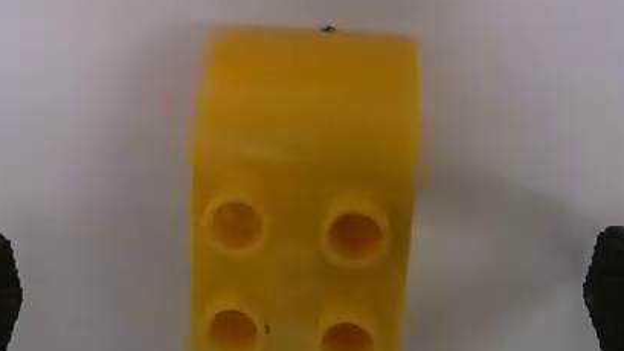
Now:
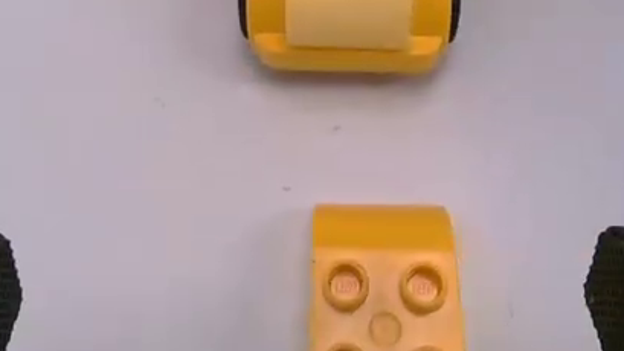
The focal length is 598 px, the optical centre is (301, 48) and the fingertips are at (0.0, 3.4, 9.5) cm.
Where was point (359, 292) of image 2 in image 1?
[259, 229]
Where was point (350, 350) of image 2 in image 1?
[242, 313]
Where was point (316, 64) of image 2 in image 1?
out of view
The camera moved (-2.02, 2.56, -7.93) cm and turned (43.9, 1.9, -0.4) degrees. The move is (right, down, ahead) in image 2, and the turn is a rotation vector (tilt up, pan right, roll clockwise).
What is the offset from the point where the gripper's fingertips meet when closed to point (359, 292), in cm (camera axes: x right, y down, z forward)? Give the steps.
Same point in image 1: (259, 229)
Lens distortion: small
Without the rotation = (259, 229) rotated by (-43.9, -1.9, 0.4) degrees = (182, 1119)
Parallax in y = 1119 - 292 = 827 px
Pixels from centre = 1119 - 48 = 1071 px
Depth = (focal length × move down - pixels from centre × move ahead) / parallax = (598 × 2.56 - 1071 × (-7.93)) / 827 = (1530.88 - (-8493.03)) / 827 = 10023.91 / 827 = 12.1 cm
Right of the camera = (x - centre x) × depth / focal length = (359 - 301) × 12.1 / 598 = 1.2 cm
Down from the camera = (y - centre y) × depth / focal length = (292 - 48) × 12.1 / 598 = 4.9 cm
From the fingertips = (right, down, depth) - fingertips = (1.2, 4.9, 12.1) - (0.0, 3.4, 9.5) = (1.2, 1.5, 2.6) cm
Between the fingers? no
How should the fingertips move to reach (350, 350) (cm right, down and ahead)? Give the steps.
Same point in image 1: (242, 313)
Lens distortion: small
Without the rotation = (242, 313) rotated by (-43.9, -1.9, 0.4) degrees = (113, 1522)
Parallax in y = 1522 - 350 = 1172 px
Pixels from centre = 1522 - 48 = 1474 px
Depth = (focal length × move down - pixels from centre × move ahead) / parallax = (598 × 2.56 - 1474 × (-7.93)) / 1172 = (1530.88 - (-11688.82)) / 1172 = 13219.7 / 1172 = 11.3 cm
Right of the camera = (x - centre x) × depth / focal length = (350 - 301) × 11.3 / 598 = 0.9 cm
Down from the camera = (y - centre y) × depth / focal length = (350 - 48) × 11.3 / 598 = 5.7 cm
From the fingertips = (right, down, depth) - fingertips = (0.9, 5.7, 11.3) - (0.0, 3.4, 9.5) = (0.9, 2.3, 1.8) cm
Between the fingers? no
